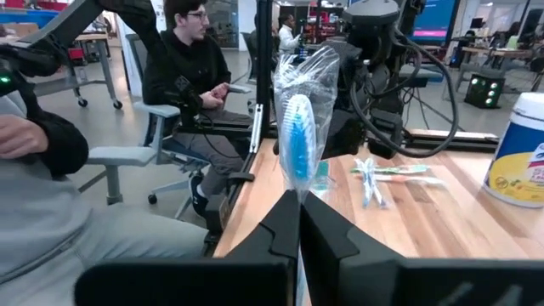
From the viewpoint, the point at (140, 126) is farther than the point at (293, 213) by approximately 3246 mm.
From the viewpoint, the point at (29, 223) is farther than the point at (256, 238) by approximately 513 mm.
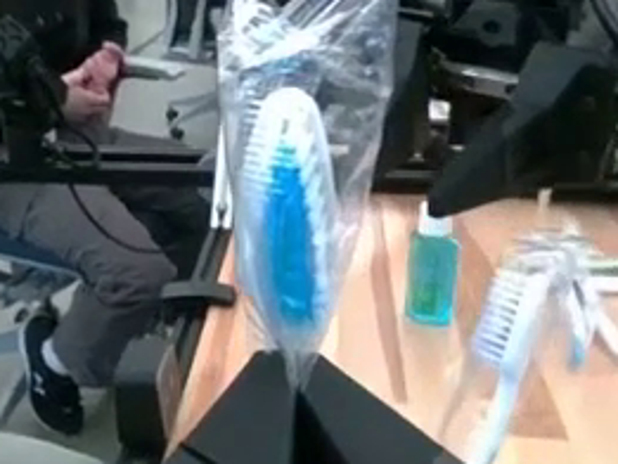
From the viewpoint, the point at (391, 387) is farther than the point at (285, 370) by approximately 409 mm.
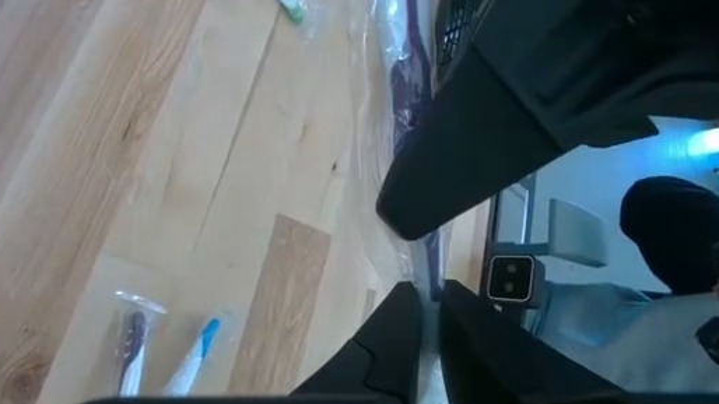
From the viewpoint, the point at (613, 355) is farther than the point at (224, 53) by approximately 423 mm.
